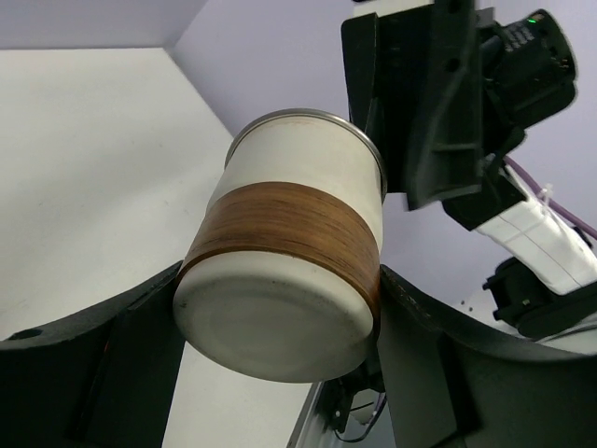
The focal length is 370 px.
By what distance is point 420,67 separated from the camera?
0.649 ft

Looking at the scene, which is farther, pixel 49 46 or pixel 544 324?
pixel 49 46

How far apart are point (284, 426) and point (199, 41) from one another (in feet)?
2.611

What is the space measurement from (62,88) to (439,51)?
1.906 feet

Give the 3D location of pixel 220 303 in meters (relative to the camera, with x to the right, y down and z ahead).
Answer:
(-0.022, 0.022, 0.104)

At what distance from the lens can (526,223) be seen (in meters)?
0.352

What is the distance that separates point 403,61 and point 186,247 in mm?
466

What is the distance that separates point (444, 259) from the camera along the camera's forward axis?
2.754ft

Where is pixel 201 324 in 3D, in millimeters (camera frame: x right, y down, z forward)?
(-30, 30, 113)

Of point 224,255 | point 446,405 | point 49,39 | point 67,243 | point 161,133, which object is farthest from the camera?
point 161,133

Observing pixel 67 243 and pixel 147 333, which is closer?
pixel 147 333

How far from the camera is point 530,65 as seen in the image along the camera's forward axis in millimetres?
238

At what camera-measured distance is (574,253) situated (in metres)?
0.386

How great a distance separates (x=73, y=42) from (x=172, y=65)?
226 mm

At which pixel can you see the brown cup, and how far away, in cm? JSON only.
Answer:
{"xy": [291, 229], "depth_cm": 10.4}

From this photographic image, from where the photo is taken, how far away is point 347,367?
0.396 ft

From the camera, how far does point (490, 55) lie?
246 millimetres

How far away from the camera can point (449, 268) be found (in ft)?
2.771
